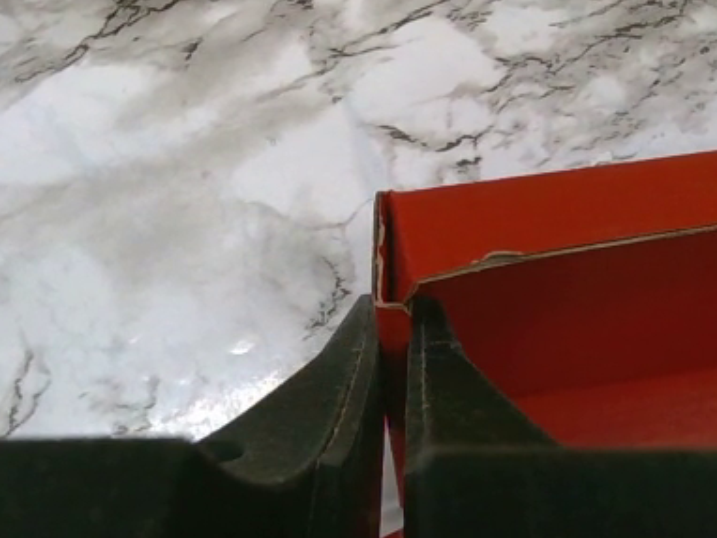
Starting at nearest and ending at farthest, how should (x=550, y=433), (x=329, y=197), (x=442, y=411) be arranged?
(x=442, y=411)
(x=550, y=433)
(x=329, y=197)

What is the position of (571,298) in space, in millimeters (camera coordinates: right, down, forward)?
(47, 7, 158)

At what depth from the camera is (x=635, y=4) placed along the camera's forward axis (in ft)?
0.688

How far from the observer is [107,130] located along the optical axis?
206 millimetres

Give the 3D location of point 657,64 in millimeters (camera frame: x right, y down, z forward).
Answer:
(88, -60, 205)

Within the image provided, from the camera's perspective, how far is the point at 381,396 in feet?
0.318

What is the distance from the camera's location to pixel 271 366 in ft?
0.622

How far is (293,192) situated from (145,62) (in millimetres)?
58

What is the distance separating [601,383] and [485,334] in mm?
37

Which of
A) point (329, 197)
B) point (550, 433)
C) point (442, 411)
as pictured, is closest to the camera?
point (442, 411)

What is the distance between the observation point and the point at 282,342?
0.626 feet

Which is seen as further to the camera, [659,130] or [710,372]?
[659,130]

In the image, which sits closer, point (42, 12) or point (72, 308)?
point (72, 308)

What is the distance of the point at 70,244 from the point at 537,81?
0.442 ft

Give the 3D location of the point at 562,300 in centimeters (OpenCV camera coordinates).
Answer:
(4.5, 0.7, 15.8)

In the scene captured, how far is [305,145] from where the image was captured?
203mm

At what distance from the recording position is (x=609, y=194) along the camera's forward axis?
117 millimetres

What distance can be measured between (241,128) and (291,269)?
1.68 inches

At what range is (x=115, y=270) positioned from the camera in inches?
7.74

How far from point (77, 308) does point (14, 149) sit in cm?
4.9

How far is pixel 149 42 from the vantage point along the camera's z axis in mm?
212

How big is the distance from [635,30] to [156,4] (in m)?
0.141
